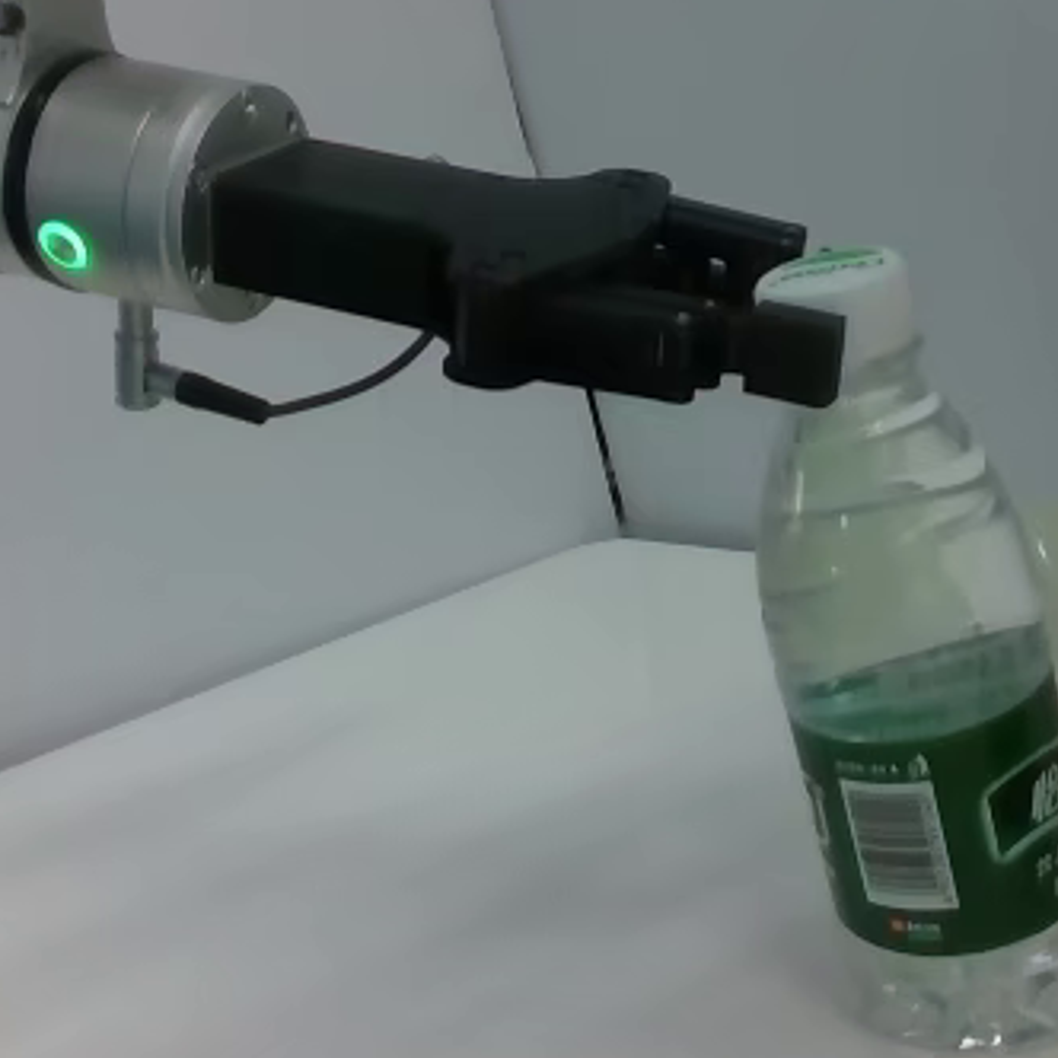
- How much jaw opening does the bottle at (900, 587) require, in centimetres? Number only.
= 5.9
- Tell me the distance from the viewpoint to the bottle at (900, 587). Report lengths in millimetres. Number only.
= 415
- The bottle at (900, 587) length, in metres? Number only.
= 0.180
